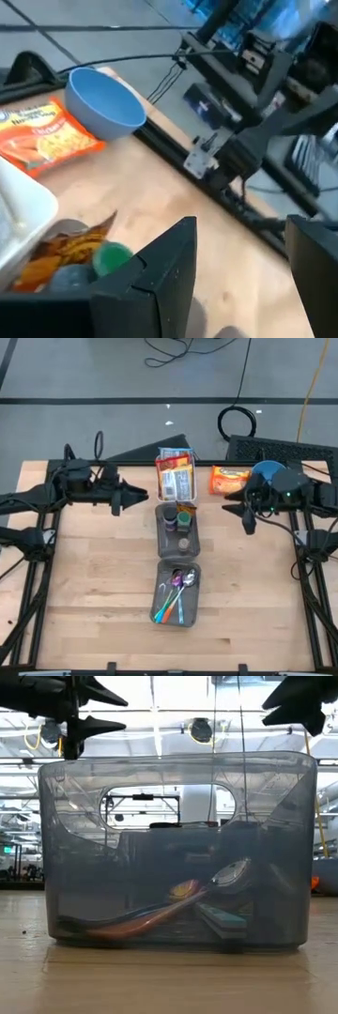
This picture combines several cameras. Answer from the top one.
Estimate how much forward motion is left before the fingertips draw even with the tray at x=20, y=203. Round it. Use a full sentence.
Moving straight along its axis, the tool tip reaches the level of the tray at x=20, y=203 after 0.19 meters.
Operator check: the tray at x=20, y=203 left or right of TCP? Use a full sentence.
Compared with the jaws, the tray at x=20, y=203 is off to the left.
